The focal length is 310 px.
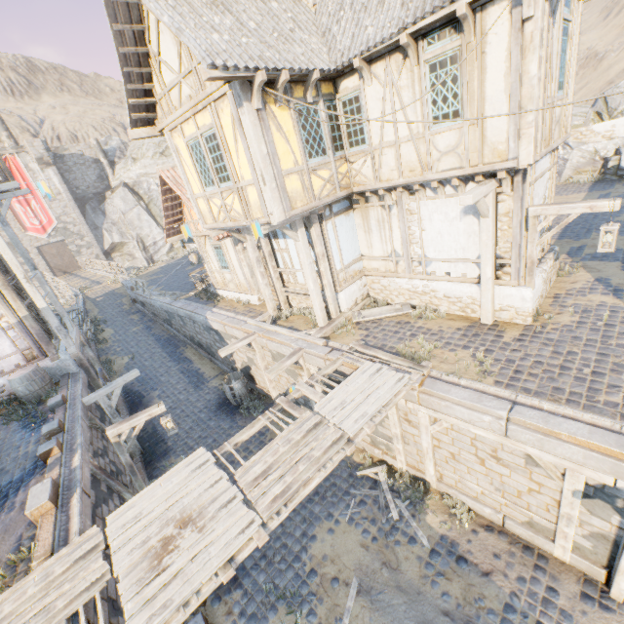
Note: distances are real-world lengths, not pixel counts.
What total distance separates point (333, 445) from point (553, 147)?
8321mm

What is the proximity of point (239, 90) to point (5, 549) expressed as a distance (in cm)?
1025

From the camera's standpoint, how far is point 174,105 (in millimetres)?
8312

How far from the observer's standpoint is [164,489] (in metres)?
6.01

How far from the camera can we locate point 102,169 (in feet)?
140

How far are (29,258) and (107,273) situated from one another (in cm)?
2059

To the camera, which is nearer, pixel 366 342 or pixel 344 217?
pixel 366 342

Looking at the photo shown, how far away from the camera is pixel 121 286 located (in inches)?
1038

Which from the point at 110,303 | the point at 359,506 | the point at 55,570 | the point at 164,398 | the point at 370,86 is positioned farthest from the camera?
the point at 110,303

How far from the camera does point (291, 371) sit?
11047 mm

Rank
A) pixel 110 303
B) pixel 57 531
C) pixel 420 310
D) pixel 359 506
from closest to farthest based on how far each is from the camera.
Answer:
pixel 57 531 → pixel 359 506 → pixel 420 310 → pixel 110 303

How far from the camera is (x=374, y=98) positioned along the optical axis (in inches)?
307

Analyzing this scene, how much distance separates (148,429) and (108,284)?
62.2 feet

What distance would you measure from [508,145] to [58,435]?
43.4 ft

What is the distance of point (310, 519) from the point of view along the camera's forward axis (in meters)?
8.40

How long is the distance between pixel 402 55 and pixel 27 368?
15023mm

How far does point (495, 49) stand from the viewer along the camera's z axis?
5891 mm

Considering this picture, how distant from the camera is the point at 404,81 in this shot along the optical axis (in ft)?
23.6

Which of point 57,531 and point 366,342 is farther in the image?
point 366,342

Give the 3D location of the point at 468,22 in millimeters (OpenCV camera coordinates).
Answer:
(2927, -5407, 5836)

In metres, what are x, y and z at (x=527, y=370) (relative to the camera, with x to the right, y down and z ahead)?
(4.73, 1.27, 6.83)

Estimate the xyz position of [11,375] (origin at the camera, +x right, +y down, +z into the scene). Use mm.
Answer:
(-10492, 2228, 10883)

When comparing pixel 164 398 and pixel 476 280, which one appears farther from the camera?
pixel 164 398
